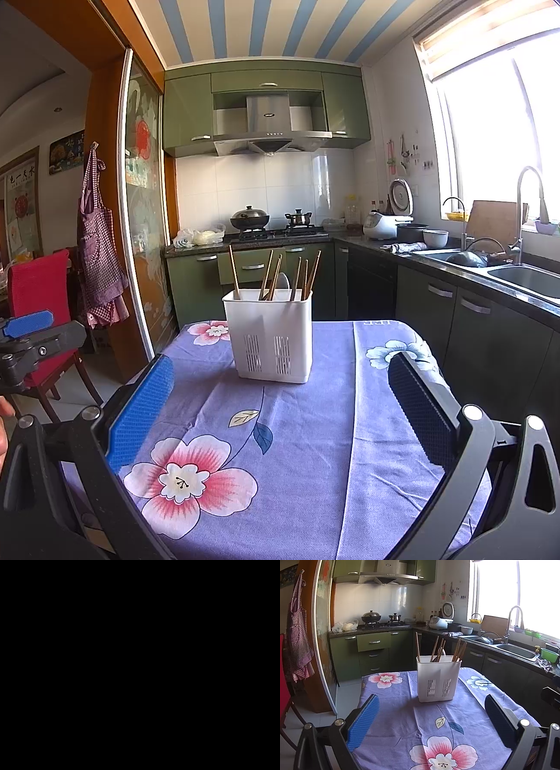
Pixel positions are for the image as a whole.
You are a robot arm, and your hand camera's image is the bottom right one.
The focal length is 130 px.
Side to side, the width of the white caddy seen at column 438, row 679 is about 138 mm.
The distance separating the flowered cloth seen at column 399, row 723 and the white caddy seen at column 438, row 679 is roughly 189 mm.
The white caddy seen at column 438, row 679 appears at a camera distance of 416 mm.
